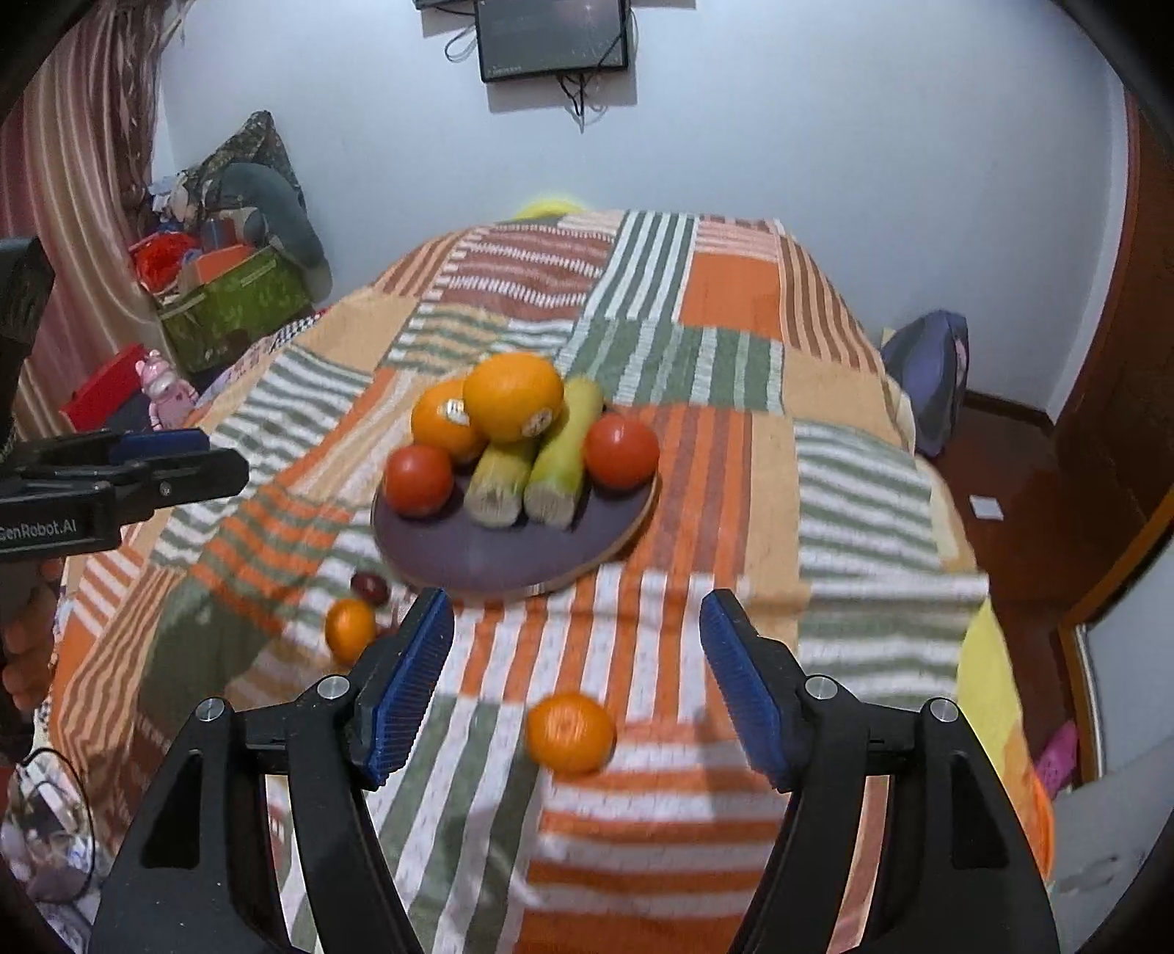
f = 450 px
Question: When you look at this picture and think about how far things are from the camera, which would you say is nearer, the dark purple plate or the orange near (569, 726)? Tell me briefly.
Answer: The orange is nearer the lens.

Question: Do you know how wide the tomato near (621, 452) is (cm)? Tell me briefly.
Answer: My estimate is 5 centimeters.

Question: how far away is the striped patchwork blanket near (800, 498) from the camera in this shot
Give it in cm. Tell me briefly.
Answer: Depth: 27 centimeters.

